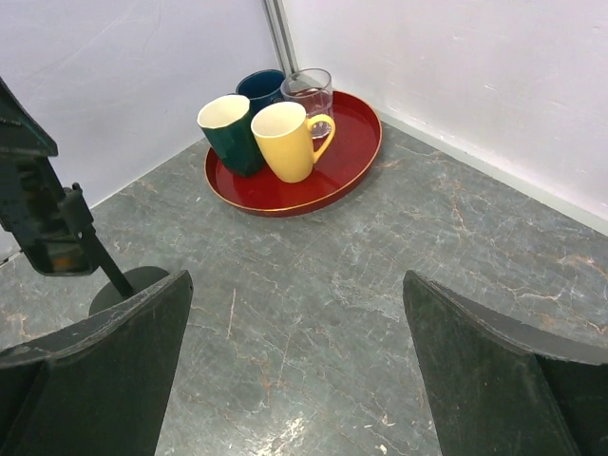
The red tray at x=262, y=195 lies ahead of the gripper tips, along the gripper axis, by 341 millimetres.
The sideways correction needed to align the end effector with the red tray is 58 millimetres left.
The distance from the fingertips to the yellow mug is 408 millimetres.
